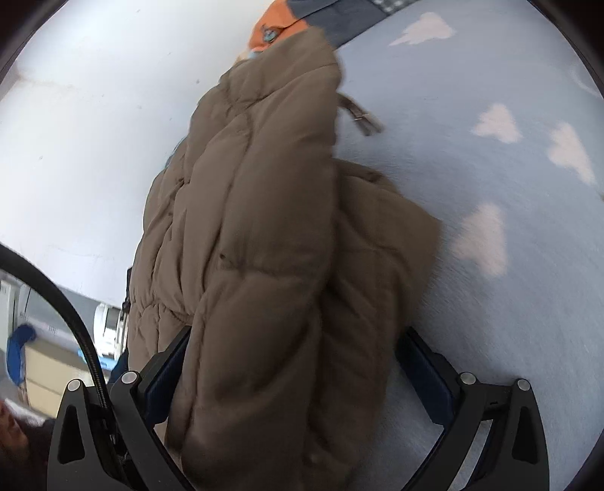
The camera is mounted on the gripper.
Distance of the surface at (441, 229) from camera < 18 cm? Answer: Yes
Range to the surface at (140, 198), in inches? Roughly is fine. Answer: 37 in
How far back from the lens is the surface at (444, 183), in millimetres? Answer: 87 mm
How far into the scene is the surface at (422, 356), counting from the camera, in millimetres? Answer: 67 mm
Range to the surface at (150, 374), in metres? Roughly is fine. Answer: 0.06 m
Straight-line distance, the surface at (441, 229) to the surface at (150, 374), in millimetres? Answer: 126 mm
